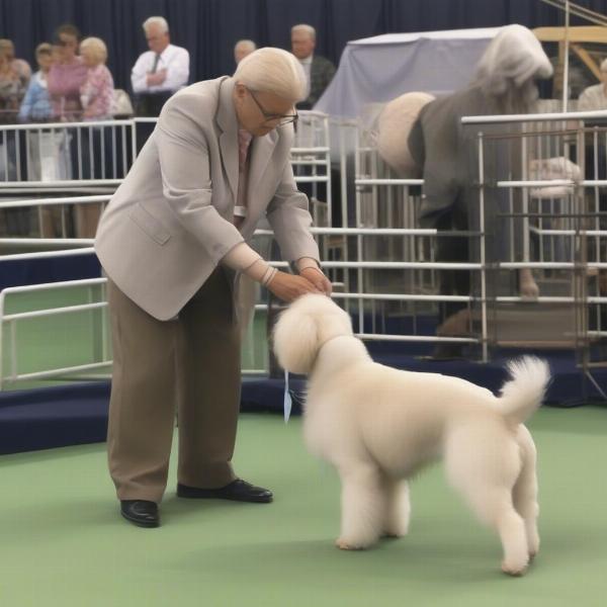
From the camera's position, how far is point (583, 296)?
8.54 m

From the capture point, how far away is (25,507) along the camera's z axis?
20.6 feet

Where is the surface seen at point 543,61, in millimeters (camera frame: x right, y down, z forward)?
(986, -995, 8672)

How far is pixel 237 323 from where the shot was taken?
6.25 m

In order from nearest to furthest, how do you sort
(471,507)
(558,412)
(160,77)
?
(471,507)
(558,412)
(160,77)

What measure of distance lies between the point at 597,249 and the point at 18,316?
2379 mm

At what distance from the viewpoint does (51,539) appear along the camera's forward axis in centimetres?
566

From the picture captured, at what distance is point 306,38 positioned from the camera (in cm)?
1507

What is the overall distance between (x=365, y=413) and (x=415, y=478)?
26 centimetres

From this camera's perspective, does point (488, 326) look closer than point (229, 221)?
No

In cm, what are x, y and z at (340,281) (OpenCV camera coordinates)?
(17, -10, 969)

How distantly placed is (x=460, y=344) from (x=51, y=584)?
4.20m

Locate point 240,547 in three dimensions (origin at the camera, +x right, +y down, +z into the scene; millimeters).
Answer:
(-163, 631, 5455)

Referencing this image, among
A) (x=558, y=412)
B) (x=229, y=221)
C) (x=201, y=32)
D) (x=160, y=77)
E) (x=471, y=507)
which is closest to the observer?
(x=471, y=507)

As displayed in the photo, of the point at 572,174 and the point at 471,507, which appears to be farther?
the point at 572,174

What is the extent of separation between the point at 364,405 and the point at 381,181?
4.54 meters

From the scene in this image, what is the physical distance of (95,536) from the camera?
18.6 ft

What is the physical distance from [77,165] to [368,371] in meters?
9.75

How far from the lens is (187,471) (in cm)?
641

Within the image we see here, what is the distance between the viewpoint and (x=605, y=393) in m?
8.55

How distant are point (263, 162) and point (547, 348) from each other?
324cm

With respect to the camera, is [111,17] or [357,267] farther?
[111,17]

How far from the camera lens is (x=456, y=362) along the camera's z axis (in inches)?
346
